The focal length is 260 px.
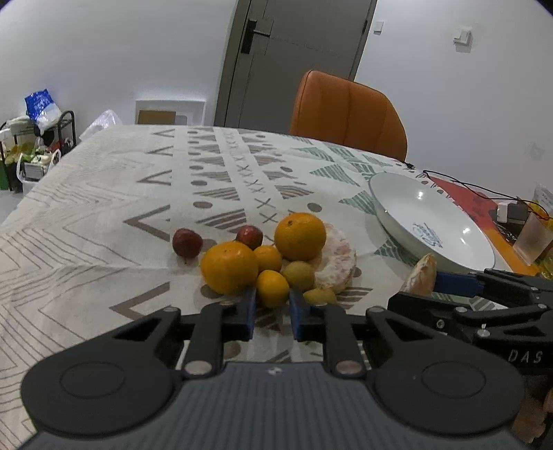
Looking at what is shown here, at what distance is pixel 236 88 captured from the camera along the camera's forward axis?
4.665ft

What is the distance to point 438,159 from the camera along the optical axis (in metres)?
0.968

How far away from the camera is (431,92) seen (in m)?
0.939

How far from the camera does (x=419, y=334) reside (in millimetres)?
72

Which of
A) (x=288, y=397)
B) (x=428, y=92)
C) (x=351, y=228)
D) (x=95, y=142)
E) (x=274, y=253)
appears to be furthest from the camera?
(x=428, y=92)

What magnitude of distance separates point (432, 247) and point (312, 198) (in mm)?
169

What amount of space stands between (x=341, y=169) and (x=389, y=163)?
19.7 centimetres

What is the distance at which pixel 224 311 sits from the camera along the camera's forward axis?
0.339 feet

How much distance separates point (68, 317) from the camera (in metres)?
0.121

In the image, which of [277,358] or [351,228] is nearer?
[277,358]

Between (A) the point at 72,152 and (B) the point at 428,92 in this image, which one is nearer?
(A) the point at 72,152

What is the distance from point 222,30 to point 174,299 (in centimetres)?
160.6

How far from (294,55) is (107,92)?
121.2 cm

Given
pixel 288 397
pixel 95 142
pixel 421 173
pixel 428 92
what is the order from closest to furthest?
pixel 288 397 < pixel 95 142 < pixel 421 173 < pixel 428 92

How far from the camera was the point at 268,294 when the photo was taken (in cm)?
16.0

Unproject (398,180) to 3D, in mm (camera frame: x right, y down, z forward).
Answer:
(187, -77, 351)

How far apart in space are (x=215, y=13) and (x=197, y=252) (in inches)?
62.69

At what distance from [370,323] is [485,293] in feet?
0.487

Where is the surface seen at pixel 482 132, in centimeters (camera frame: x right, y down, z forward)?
(83.3, -39.7, 71.6)

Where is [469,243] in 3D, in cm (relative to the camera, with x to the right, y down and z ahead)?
(28.1, 1.8, 29.0)

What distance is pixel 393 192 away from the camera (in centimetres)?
34.0

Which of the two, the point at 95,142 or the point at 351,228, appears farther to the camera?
the point at 95,142

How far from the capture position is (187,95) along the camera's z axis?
4.506 feet
